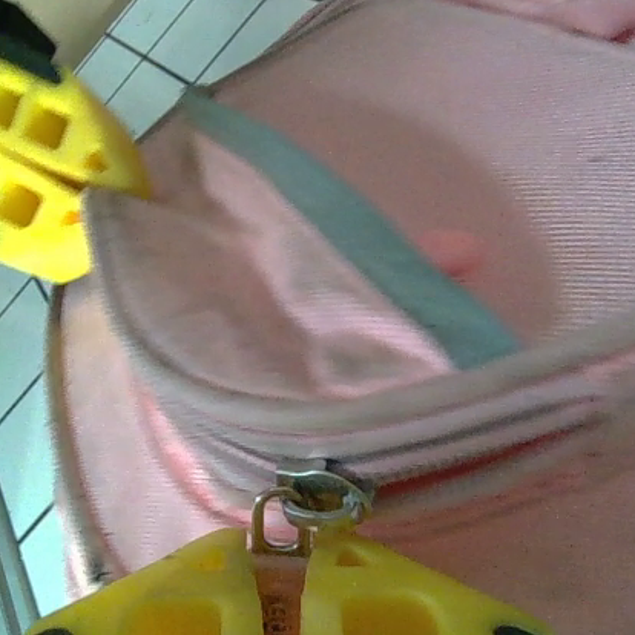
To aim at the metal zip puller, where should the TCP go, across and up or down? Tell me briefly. Move the gripper 0.007 m right and 0.008 m up.
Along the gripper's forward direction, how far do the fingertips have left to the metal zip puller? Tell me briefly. 0.006 m more.
